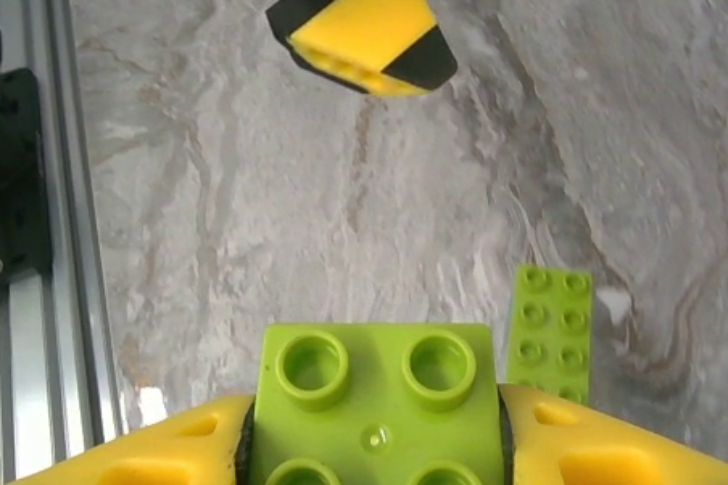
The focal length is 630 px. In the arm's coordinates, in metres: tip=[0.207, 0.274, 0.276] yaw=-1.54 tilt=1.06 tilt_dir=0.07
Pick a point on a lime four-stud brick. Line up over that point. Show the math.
Lime four-stud brick: pixel (372, 443)
Spot straight below the gripper: (373, 424)
Offset right in the picture ≈ 0.001 m
Offset up in the picture ≈ -0.006 m
Picture right, in the arm's axes = (cos(yaw), sin(yaw)) = (cos(-1.54), sin(-1.54)) = (0.031, -1.000)
Picture up, in the arm's axes = (-sin(yaw), cos(yaw)) = (1.000, 0.031)
Move = offset right * picture right + offset up * picture up = 0.001 * (0.031, -1.000) + (-0.006) * (1.000, 0.031) = (-0.006, -0.001) m
New position = tip + move = (0.207, 0.274) + (-0.006, -0.001) = (0.201, 0.273) m
Distance to move = sqrt((-0.006)^2 + (-0.001)^2) = 0.006 m
Lined up before the move (within 0.02 m)? 0.006 < 0.02, so yes
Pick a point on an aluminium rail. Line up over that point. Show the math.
Aluminium rail: pixel (68, 219)
Spot straight below the gripper: (373, 424)
Offset right in the picture ≈ -0.234 m
Offset up in the picture ≈ 0.215 m
Picture right, in the arm's axes = (cos(yaw), sin(yaw)) = (cos(-1.54), sin(-1.54)) = (0.031, -1.000)
Picture up, in the arm's axes = (-sin(yaw), cos(yaw)) = (1.000, 0.031)
Move = offset right * picture right + offset up * picture up = -0.234 * (0.031, -1.000) + 0.215 * (1.000, 0.031) = (0.208, 0.241) m
New position = tip + move = (0.207, 0.274) + (0.208, 0.241) = (0.415, 0.515) m
Distance to move = sqrt(0.208^2 + 0.241^2) = 0.318 m
Lined up before the move (within 0.02 m)? 0.318 >= 0.02, so no
